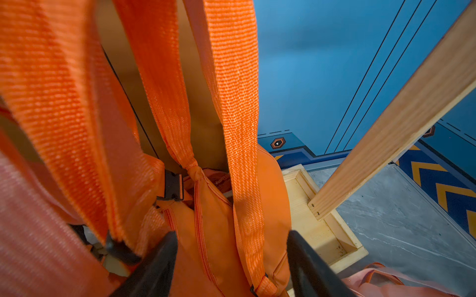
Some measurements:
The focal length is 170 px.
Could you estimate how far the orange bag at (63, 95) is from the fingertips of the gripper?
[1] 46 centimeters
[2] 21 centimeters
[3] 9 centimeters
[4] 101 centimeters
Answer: [3]
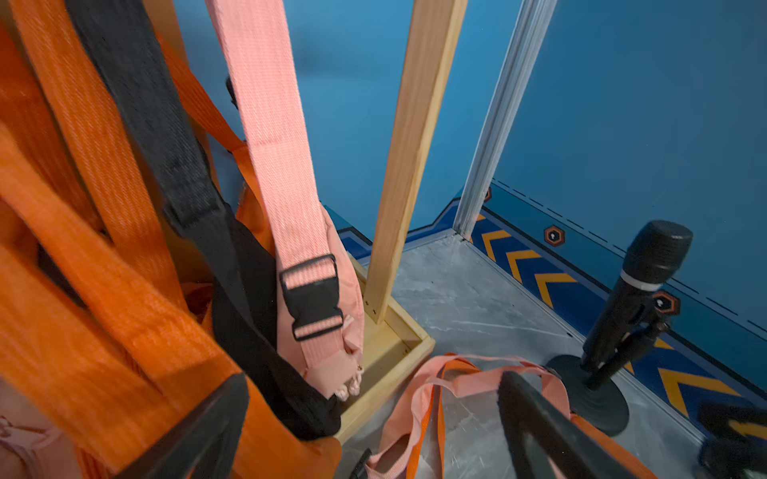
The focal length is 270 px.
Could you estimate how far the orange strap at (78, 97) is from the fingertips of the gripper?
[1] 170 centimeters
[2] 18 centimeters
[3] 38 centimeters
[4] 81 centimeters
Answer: [2]
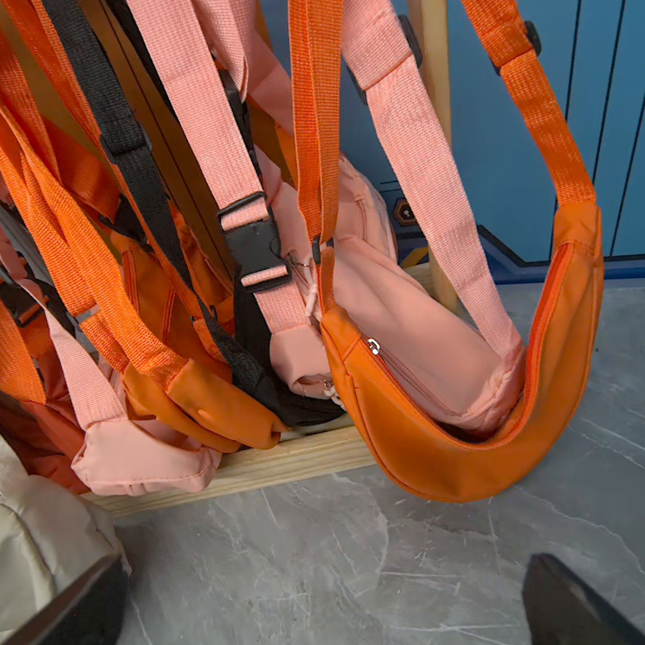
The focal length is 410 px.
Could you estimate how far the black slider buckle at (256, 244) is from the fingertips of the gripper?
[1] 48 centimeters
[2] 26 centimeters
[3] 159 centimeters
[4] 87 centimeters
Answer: [2]
